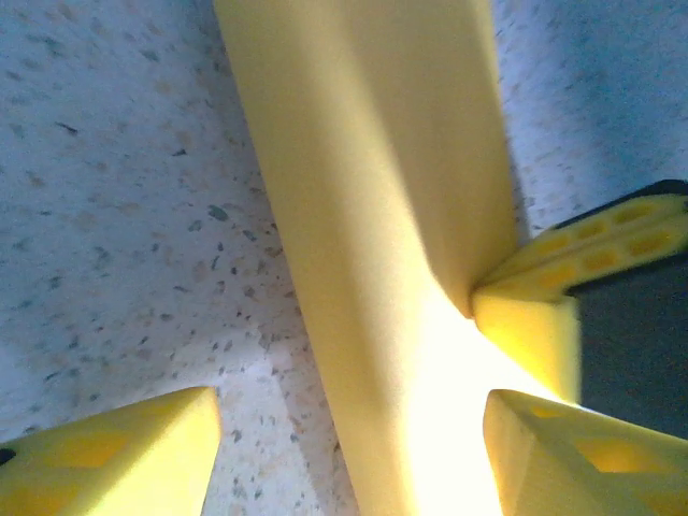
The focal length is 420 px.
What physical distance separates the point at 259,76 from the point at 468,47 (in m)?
0.063

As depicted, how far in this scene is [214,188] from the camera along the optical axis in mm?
99

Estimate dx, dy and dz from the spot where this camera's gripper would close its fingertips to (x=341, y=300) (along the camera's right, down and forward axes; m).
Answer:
(-0.002, -0.022, 0.025)

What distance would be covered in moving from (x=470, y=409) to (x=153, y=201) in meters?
0.123

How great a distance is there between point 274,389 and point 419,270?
0.179 feet

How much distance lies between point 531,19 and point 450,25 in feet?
0.105

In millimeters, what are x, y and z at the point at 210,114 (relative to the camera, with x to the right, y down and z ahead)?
(-31, -33, 96)

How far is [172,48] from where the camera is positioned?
0.295ft

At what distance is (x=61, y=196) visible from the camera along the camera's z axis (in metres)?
0.087

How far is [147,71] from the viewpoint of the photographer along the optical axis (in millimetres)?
89

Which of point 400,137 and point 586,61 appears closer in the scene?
point 400,137

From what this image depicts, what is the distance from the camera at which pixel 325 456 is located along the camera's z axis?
0.128 metres

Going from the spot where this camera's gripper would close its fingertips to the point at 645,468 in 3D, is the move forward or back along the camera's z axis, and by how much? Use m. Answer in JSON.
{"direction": "back", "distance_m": 0.030}

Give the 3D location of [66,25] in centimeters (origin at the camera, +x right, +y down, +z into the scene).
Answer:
(-5.5, -4.6, 8.1)

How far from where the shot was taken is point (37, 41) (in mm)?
80

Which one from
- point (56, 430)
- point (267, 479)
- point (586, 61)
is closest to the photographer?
point (56, 430)

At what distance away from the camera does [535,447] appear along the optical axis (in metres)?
0.069

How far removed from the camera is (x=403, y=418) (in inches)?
5.30

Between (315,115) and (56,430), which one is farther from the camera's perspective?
(315,115)

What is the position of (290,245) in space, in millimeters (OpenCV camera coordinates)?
(-14, -3, 110)

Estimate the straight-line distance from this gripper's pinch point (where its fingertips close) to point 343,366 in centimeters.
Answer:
3.0

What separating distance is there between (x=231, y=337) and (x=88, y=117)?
0.195 feet

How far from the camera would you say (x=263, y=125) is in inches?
3.97

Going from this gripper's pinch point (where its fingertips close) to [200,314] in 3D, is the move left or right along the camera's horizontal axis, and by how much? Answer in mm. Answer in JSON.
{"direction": "left", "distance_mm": 37}

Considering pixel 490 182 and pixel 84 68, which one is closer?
pixel 84 68

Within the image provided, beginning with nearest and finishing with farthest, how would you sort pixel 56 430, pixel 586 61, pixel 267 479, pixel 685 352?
pixel 56 430 → pixel 685 352 → pixel 267 479 → pixel 586 61

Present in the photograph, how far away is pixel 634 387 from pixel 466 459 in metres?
0.069
